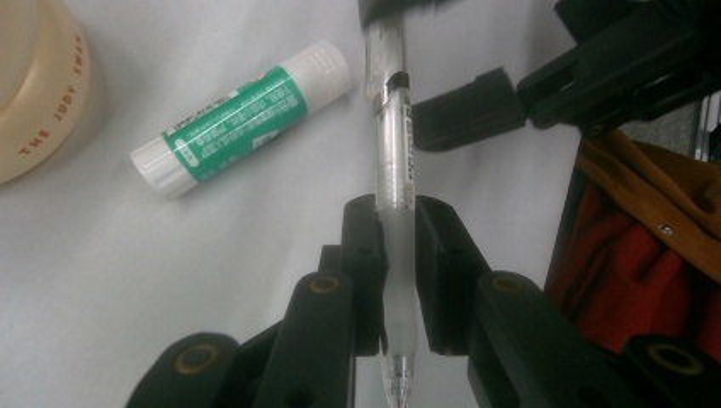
Operator: Is the glue stick @ <242, 121> more than 5 cm wide, edge to edge? (Y/N)
Robot: N
Operator: Guess the length of the glue stick @ <242, 121>. I need it in cm.
Robot: 9.5
Operator: I need to know which of the glue stick @ <242, 121> and the white pen is farther from the camera.
Robot: glue stick
